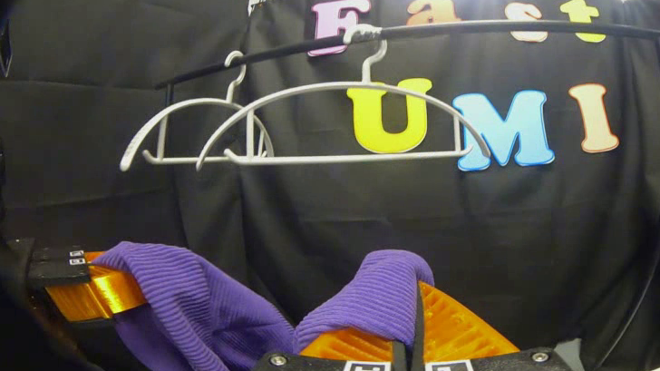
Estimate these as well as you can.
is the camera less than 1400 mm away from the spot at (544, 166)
Yes
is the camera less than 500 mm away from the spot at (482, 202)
No
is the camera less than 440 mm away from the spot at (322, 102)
No
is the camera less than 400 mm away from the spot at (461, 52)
No
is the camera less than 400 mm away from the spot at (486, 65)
No
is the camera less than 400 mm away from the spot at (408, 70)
No
